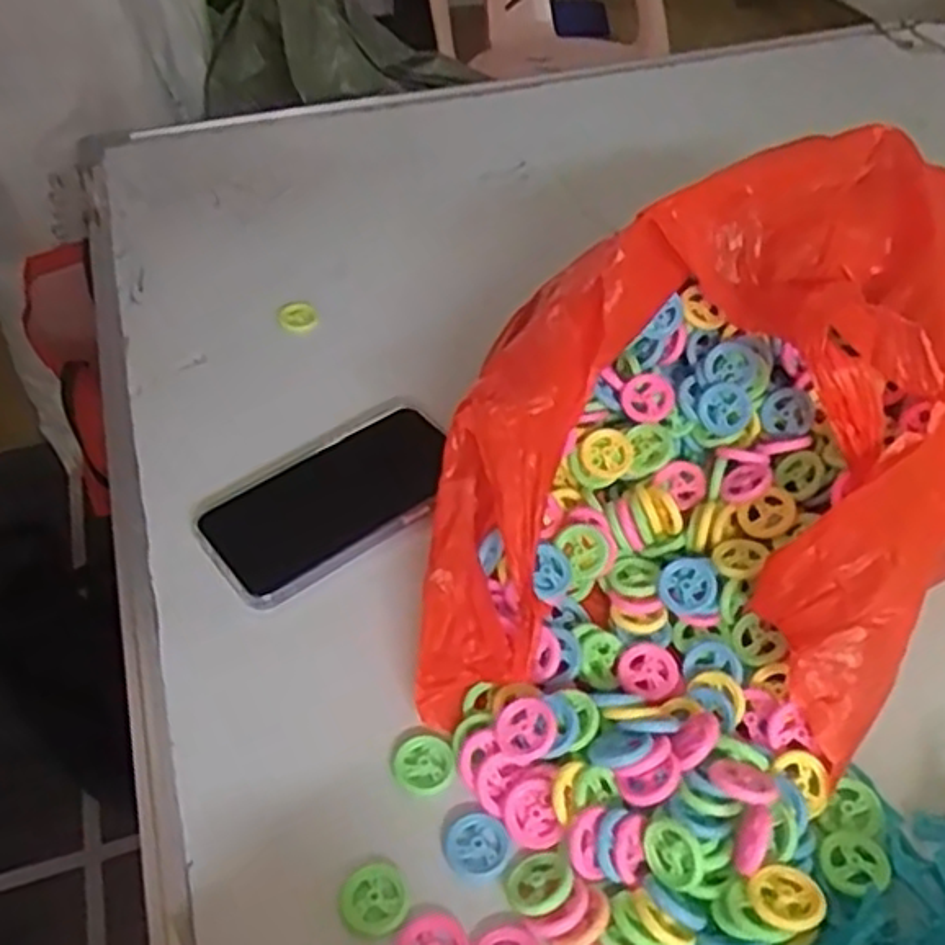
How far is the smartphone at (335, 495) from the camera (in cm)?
55.2
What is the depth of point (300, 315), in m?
0.679
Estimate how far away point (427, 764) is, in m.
0.435
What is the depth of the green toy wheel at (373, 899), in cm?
39.7
